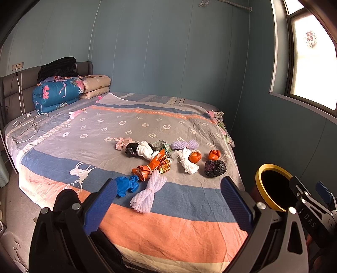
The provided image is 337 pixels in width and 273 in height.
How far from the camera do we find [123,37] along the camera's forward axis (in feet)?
4.96

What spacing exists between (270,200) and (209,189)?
21.3 cm

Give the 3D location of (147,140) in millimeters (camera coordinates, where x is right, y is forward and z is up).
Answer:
(-104, 651, 10)

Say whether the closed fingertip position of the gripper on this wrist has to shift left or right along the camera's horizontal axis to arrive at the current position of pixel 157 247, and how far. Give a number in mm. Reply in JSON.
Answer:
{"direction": "left", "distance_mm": 23}

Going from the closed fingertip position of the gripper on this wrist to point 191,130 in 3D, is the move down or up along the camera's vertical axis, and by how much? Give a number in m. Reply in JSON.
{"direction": "up", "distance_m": 0.104}

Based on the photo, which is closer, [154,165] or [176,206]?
[176,206]

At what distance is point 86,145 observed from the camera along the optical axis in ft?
1.78

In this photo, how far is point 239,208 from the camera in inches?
2.95

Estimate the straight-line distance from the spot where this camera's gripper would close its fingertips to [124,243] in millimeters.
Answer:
229

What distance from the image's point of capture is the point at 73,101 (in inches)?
49.74

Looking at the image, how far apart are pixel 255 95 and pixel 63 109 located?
6.891 feet

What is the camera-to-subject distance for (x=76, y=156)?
448 millimetres

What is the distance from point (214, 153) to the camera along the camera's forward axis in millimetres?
545

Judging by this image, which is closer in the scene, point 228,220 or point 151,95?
point 228,220

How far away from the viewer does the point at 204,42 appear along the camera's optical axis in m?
1.34

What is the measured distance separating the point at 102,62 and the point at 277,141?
2667mm

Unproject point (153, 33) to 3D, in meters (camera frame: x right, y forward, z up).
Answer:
(-0.219, 1.415, 1.638)

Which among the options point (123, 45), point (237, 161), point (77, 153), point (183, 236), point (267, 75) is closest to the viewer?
point (183, 236)

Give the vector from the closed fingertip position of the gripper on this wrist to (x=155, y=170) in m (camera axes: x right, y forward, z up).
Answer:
(-0.040, 0.264, -0.054)

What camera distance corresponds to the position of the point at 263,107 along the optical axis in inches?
35.12

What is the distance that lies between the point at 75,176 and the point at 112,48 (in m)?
2.25

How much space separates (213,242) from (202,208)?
0.11 meters

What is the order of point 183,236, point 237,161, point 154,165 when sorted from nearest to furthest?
1. point 183,236
2. point 154,165
3. point 237,161

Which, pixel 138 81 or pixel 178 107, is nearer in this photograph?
pixel 178 107

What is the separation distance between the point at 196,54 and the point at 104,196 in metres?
1.92

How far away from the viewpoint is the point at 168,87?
1787 millimetres

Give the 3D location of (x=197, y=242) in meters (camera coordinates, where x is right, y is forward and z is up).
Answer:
(0.068, 0.229, -0.234)
